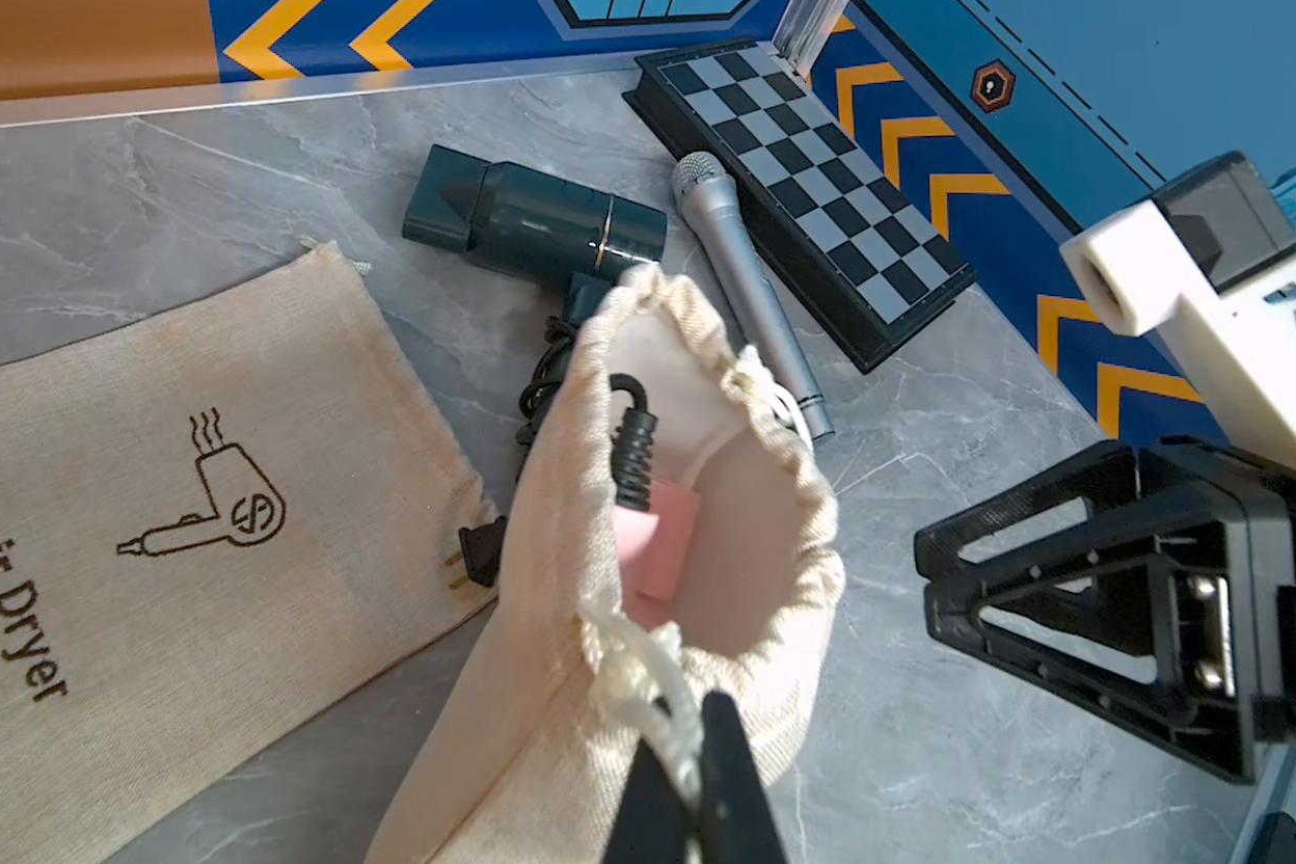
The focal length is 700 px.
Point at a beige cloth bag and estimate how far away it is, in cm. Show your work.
Pixel: (77, 577)
Edge pixels: (51, 352), (188, 796)
Apparent size = √((188 − 51)² + (796 − 352)²) = 465 px
Real size ≈ 20.2 cm
Depth = focal length × real size ÷ apparent size = 700 × 20.2 ÷ 465 = 30.4 cm
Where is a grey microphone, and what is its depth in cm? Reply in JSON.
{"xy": [707, 193], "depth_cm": 53.3}
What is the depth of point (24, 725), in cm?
26.3
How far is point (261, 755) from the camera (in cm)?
28.6
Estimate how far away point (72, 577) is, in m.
0.292
